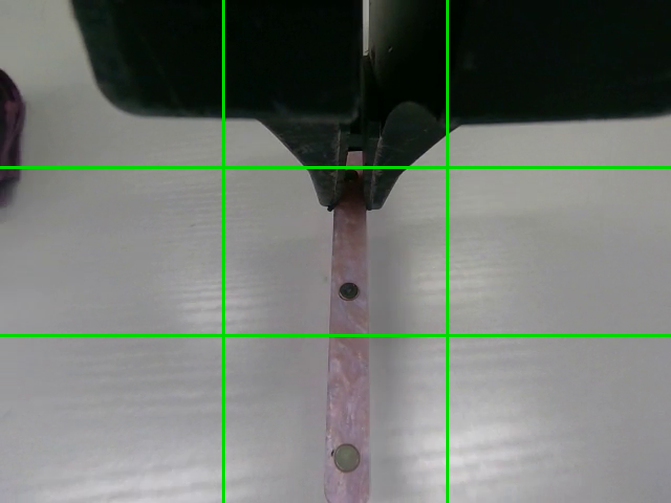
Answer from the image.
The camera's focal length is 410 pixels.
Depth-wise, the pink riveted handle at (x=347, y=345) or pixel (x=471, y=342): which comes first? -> The pink riveted handle at (x=347, y=345)
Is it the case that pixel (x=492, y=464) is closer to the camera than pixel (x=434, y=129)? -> No
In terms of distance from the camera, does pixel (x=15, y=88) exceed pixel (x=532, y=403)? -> Yes
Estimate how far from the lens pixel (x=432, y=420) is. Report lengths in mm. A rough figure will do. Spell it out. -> One hundred thirty millimetres
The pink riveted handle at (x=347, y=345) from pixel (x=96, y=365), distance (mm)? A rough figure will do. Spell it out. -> Ninety-four millimetres
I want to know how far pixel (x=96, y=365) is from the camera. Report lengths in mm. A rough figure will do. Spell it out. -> One hundred forty-five millimetres
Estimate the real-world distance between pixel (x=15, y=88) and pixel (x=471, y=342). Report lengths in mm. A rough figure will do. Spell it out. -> Two hundred fifty millimetres
